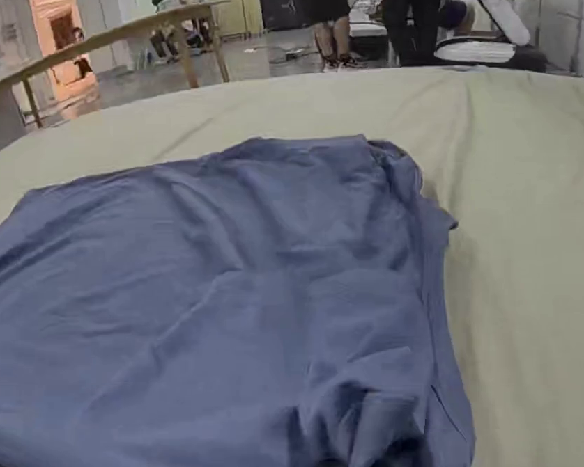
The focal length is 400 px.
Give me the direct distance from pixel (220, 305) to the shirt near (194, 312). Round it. 2 cm
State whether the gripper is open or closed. Can't tell; no gripper is visible
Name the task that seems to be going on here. Folding laundry
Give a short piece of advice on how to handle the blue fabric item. Grasp it gently by an edge and smooth out the wrinkles as you lay it flat.
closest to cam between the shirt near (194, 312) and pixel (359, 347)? pixel (359, 347)
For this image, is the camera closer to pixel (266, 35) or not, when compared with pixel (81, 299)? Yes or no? no
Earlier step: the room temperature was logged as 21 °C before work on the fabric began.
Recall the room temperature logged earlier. 21 °C
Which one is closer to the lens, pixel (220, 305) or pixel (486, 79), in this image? pixel (220, 305)
